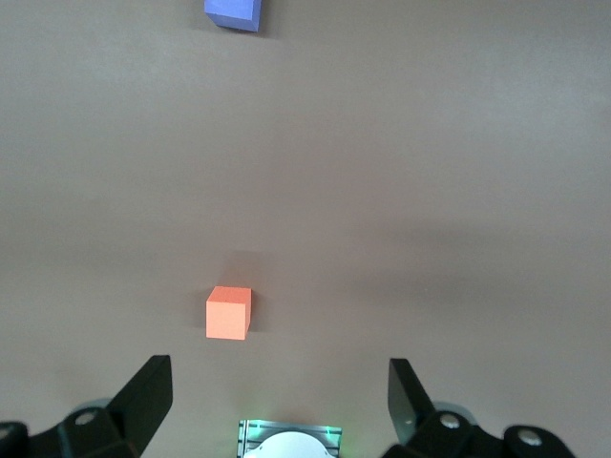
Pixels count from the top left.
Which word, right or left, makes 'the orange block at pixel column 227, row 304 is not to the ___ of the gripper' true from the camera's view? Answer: right
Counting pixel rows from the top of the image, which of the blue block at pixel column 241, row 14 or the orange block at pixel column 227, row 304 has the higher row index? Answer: the orange block
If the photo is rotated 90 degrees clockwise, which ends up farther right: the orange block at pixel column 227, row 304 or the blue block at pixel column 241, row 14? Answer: the blue block
